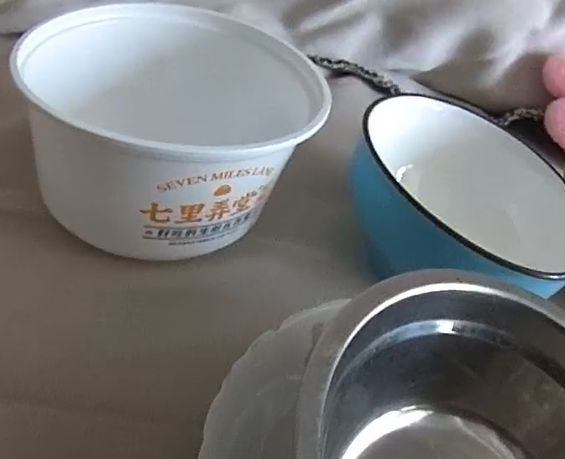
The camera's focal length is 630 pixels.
Input: Need depth of the surface at (6, 228) from the camera. Roughly is fine.
Output: 28cm
Input: Nearer to camera: the surface at (432, 143), or the surface at (137, 222)?
Output: the surface at (137, 222)
Input: Which of the two, the surface at (190, 113) or the surface at (302, 90), is further from the camera?
Output: the surface at (190, 113)
Input: Which is nearer to the camera, would you say: the surface at (164, 190) or the surface at (445, 84)?
Output: the surface at (164, 190)
Input: How far is the surface at (445, 84) to the surface at (164, 190)? Roughly is fine.
Output: 39cm
